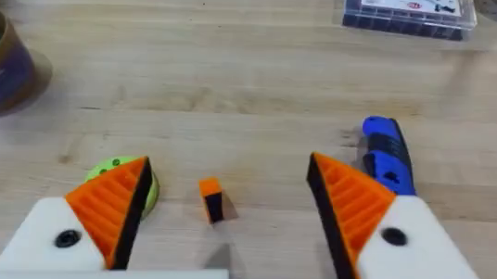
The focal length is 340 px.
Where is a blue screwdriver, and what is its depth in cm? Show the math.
Pixel: (386, 156)
Edges: (363, 161), (408, 153)
Size in the image = √((408 − 363)² + (161 − 153)²) = 46 px
Real size ≈ 5.1 cm
Depth = focal length × real size ÷ size in the image = 340 × 5.1 ÷ 46 = 37.7 cm
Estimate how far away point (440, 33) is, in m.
0.523
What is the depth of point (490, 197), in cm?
39.8
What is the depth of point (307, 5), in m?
0.581
